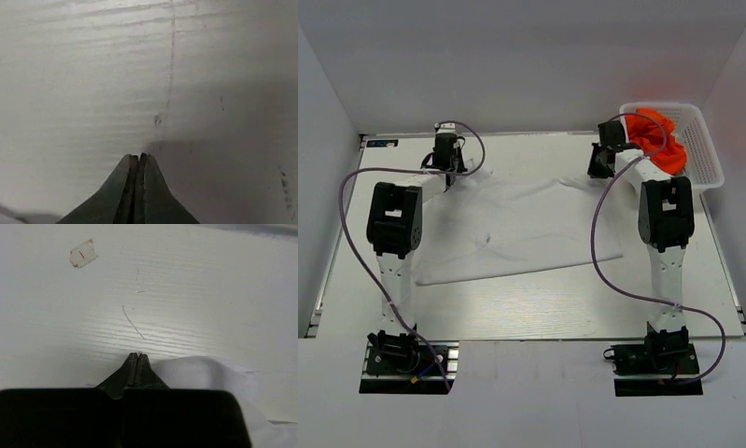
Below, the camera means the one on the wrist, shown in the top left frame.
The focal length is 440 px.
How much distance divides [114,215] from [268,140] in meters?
0.076

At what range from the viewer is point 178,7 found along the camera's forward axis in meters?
0.143

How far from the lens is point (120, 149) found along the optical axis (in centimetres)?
16.0

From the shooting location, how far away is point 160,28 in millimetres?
146

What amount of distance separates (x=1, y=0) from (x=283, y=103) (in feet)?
0.342

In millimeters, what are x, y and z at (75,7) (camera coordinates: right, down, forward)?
(-25, -36, 150)

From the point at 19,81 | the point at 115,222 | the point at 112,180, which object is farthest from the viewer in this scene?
the point at 19,81

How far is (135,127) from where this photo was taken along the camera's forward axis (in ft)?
0.514

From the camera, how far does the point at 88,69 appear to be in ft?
0.508

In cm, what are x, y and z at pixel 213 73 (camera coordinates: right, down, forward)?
(2.2, -1.3, 14.6)

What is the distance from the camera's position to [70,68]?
0.156m

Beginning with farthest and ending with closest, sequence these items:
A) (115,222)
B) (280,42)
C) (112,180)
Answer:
(280,42) → (112,180) → (115,222)

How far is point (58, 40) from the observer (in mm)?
154

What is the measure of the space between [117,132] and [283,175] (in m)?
0.061

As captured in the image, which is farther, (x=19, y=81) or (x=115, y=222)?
(x=19, y=81)

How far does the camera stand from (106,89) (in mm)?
155

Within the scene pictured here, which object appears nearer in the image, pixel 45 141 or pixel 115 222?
pixel 115 222

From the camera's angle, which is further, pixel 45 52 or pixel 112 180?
pixel 45 52

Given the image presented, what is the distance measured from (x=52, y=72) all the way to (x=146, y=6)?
0.138 feet

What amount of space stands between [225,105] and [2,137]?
86 millimetres

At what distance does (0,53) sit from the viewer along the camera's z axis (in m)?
0.160

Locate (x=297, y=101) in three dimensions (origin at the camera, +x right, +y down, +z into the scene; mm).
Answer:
(49, -3, 143)
